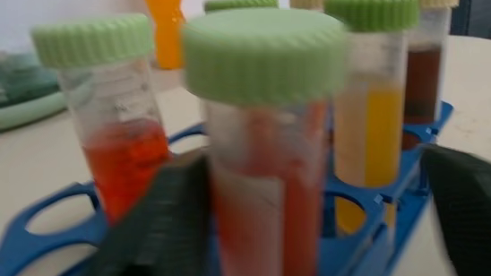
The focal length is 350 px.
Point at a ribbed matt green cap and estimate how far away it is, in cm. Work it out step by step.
Position in the image: (122, 37)
Edge pixels: (89, 20), (96, 64)
Size in pixels = sqrt((96 - 89)**2 + (64 - 20)**2) = 45 px
Real size ~ 1.2 cm
Depth = focal length * real size / size in pixels = 350 * 1.2 / 45 = 9.3 cm
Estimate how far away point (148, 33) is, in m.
0.11
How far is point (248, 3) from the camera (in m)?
0.14
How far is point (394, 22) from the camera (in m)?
0.11
